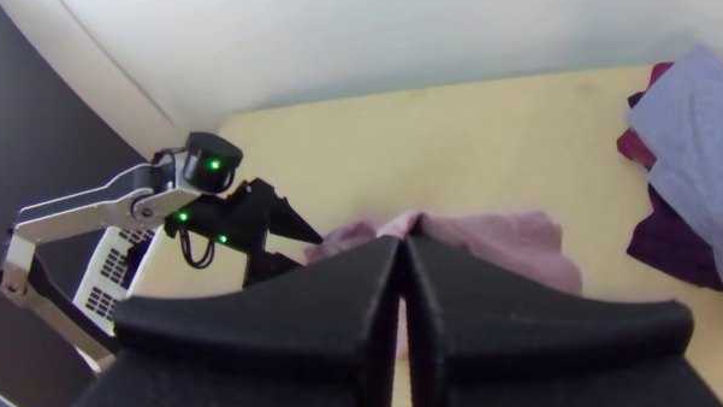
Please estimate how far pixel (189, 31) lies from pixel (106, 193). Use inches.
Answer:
23 inches
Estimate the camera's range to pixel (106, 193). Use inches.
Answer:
18 inches
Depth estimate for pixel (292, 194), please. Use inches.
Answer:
30 inches
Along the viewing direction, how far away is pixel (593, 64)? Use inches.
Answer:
24 inches
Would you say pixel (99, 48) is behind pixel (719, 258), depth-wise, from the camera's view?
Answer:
yep
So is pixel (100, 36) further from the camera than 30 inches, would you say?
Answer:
yep
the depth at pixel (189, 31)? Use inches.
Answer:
35 inches
